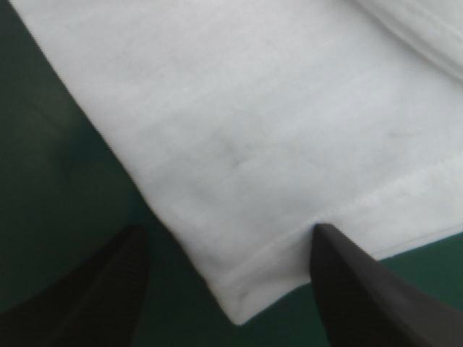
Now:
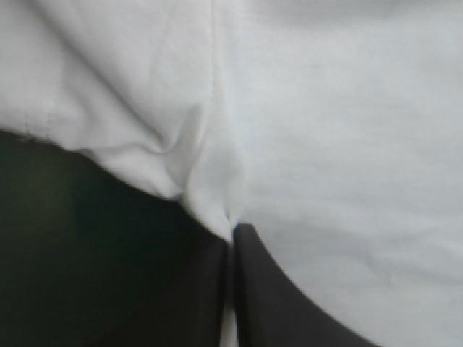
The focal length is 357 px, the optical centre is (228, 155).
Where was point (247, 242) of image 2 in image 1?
on the gripper
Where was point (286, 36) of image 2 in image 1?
out of view
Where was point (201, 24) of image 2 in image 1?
out of view
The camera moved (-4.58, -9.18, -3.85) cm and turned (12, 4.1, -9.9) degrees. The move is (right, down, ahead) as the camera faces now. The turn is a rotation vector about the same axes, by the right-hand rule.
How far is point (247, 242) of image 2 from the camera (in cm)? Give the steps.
Match in image 1: it moves with the camera, so can't triangulate
Depth by eye ≈ 10.1 cm
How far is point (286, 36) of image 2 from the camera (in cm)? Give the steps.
Match in image 1: out of view, so can't triangulate
Depth by eye ≈ 11.5 cm
